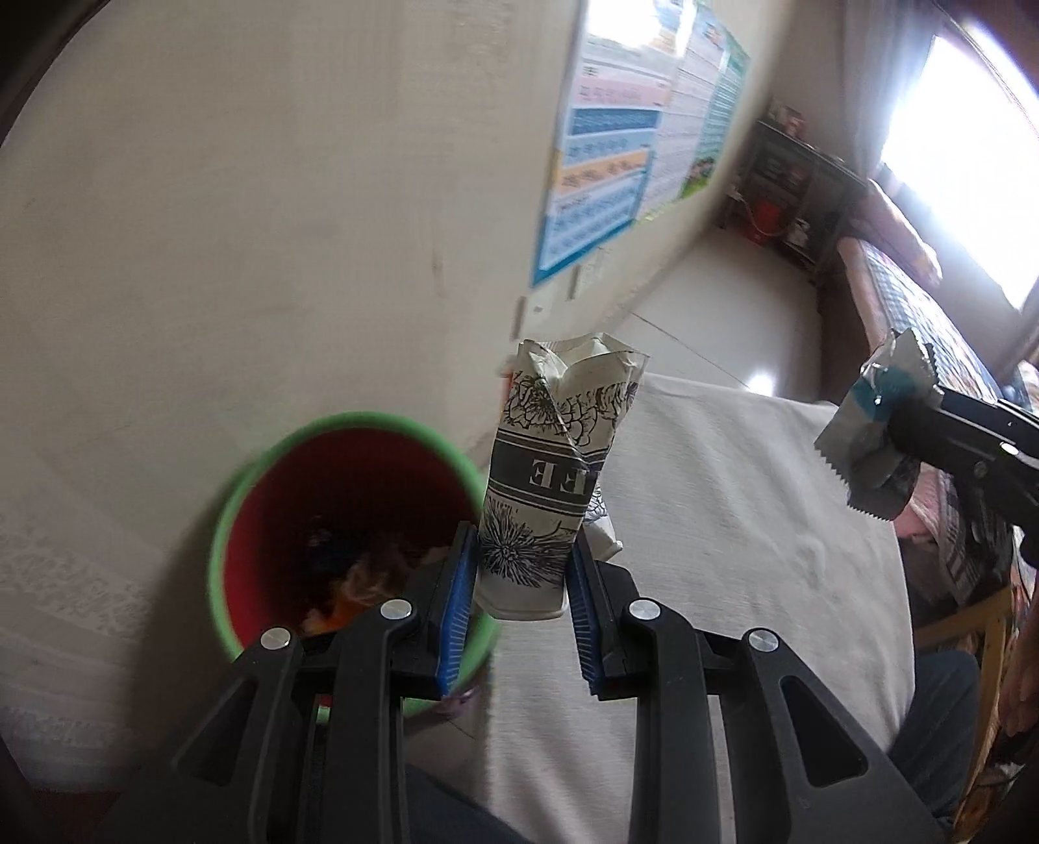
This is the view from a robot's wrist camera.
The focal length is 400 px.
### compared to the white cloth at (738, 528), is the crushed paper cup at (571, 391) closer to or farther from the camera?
closer

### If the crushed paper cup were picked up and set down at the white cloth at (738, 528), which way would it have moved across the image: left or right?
right

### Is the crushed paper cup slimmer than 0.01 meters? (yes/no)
No

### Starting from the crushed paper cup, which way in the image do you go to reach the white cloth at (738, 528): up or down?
down

